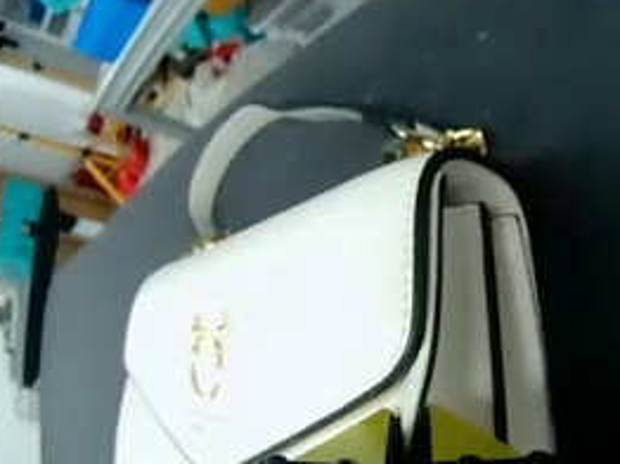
<question>how far is the bag located at column 299, row 342 from point column 152, row 76 in real life
(1) 2.19 meters
(2) 3.22 meters
(3) 4.72 meters</question>
<answer>(2) 3.22 meters</answer>
<question>how far is the strap located at column 242, row 131 from point column 81, row 22 in real life
(1) 1.39 meters
(2) 0.83 meters
(3) 2.34 meters</question>
<answer>(2) 0.83 meters</answer>
<question>how far is point column 363, row 211 from point column 237, row 290 in real life
(1) 0.12 meters
(2) 0.04 meters
(3) 0.07 meters</question>
<answer>(3) 0.07 meters</answer>
<question>how far is point column 349, row 98 from point column 521, row 292 in real life
(1) 0.07 meters
(2) 0.10 meters
(3) 0.14 meters</question>
<answer>(3) 0.14 meters</answer>
<question>Point column 363, row 211 is how far from the camera?
(1) 0.14 meters
(2) 0.10 meters</question>
<answer>(1) 0.14 meters</answer>
<question>The strap located at column 242, row 131 closer than 0.7 meters to the lens?
(1) Yes
(2) No</question>
<answer>(1) Yes</answer>
